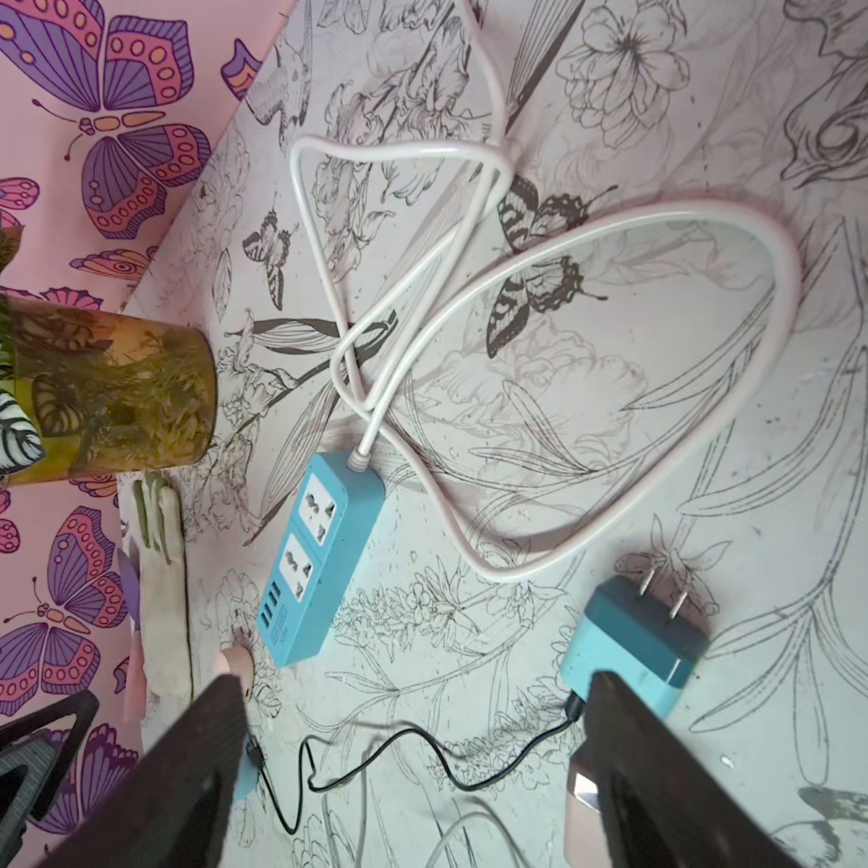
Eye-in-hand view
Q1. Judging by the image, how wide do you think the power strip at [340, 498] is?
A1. 5.6 centimetres

